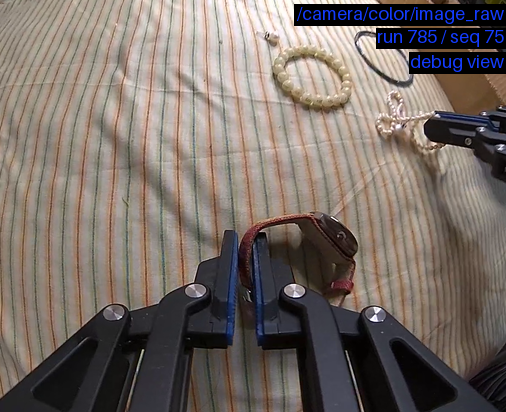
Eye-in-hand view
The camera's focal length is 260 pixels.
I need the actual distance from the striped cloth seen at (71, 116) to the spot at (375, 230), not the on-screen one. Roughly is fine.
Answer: The vector from the striped cloth seen at (71, 116) to the spot at (375, 230) has a length of 200 mm.
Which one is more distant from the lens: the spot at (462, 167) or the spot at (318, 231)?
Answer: For the spot at (462, 167) versus the spot at (318, 231), the deeper object is the spot at (462, 167).
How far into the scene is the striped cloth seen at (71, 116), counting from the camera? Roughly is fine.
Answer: In camera coordinates, the striped cloth seen at (71, 116) has a depth of 123 mm.
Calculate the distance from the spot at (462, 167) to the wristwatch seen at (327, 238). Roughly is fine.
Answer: The distance from the spot at (462, 167) to the wristwatch seen at (327, 238) is 190 mm.
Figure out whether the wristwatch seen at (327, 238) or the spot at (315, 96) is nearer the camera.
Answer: Weighing the spot at (315, 96) against the wristwatch seen at (327, 238) for camera distance, the nearer is the wristwatch seen at (327, 238).
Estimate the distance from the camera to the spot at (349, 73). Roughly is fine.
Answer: The spot at (349, 73) is at a depth of 177 mm.
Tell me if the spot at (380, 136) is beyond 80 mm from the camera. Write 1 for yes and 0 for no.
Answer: 1
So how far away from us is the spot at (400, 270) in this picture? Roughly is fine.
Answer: The depth of the spot at (400, 270) is 150 mm.
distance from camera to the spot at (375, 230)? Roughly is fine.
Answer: In this image, the depth of the spot at (375, 230) is roughly 152 mm.
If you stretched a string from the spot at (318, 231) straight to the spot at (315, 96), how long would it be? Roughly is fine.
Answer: In the real scene, the spot at (318, 231) and the spot at (315, 96) are separated by 94 mm, point to point.
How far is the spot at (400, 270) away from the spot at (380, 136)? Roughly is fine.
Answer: Between the spot at (400, 270) and the spot at (380, 136), the distance is 95 mm.
